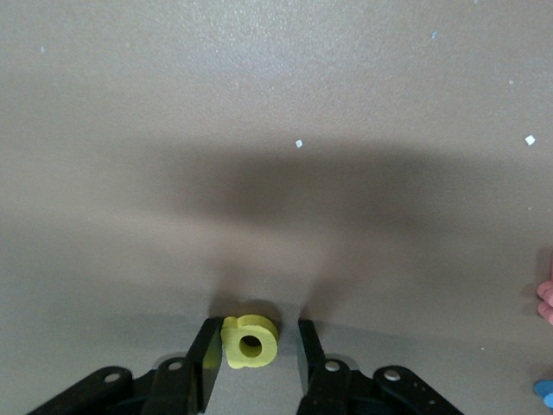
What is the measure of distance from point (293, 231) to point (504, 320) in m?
0.102

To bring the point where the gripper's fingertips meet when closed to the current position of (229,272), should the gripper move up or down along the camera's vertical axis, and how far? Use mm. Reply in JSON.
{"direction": "up", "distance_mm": 35}

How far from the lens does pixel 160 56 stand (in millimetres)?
121

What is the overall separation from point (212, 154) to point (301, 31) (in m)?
0.055

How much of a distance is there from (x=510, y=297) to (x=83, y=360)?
204mm

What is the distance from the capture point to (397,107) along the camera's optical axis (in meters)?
0.122

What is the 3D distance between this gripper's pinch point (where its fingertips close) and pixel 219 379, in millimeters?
30

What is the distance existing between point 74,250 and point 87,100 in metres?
0.066

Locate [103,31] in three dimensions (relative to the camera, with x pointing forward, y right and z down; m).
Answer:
(0.119, -0.063, -0.065)

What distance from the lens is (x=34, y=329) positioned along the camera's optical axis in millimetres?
164

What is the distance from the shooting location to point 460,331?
15.0cm

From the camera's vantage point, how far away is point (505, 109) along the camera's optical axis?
120 millimetres

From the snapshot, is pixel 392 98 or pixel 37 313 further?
pixel 37 313

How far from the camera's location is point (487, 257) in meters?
0.138

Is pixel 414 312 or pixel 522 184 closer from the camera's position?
pixel 522 184

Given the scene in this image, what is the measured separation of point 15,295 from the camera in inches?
6.21

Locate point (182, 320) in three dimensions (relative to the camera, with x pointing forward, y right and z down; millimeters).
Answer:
(157, -45, 51)

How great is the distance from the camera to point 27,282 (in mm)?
155

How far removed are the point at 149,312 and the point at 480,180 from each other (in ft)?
0.503

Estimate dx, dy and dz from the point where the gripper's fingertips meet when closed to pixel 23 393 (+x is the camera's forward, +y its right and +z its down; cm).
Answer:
(1.3, -12.5, 3.5)

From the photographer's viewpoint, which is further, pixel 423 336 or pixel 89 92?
pixel 423 336

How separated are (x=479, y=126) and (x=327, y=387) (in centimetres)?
10.6

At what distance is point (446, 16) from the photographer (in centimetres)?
11.2

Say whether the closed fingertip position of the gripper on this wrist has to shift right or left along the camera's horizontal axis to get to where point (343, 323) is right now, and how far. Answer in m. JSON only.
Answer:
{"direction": "right", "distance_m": 0.040}

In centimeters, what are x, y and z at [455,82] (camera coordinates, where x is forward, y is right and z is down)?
(11.8, 6.3, -4.6)
